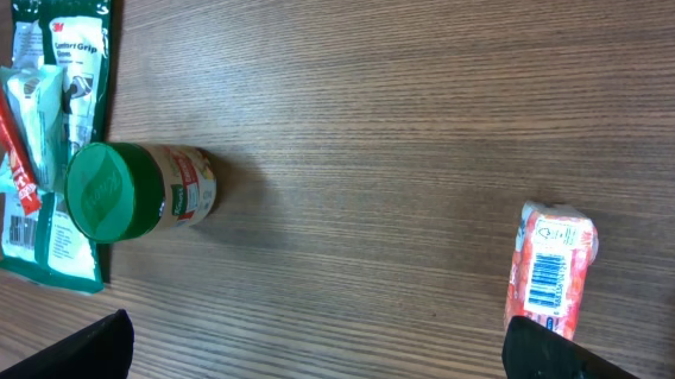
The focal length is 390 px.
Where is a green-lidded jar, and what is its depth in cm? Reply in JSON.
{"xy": [140, 187], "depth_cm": 23.7}
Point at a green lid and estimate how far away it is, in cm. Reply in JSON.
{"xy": [114, 183], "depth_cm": 23.9}
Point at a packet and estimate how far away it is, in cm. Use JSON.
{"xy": [555, 242], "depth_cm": 17.5}
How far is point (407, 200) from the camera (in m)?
0.25
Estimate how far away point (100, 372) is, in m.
0.08
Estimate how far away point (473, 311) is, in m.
0.24
